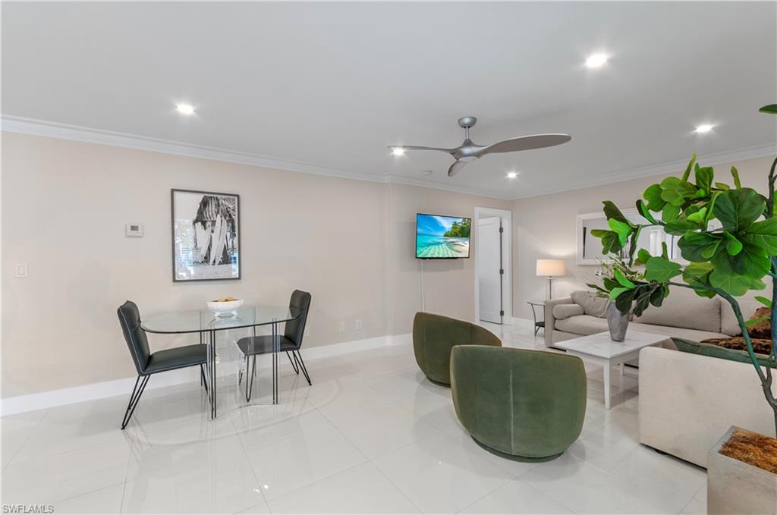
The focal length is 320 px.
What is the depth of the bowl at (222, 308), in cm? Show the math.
Edge pixels: (207, 306), (241, 304)
Real size: about 33.1 cm
Apparent size = sqrt((241 - 207)^2 + (306 - 304)^2) = 34 px
Distance from the camera = focal length * real size / apparent size = 320 * 33.1 / 34 = 311.5 cm
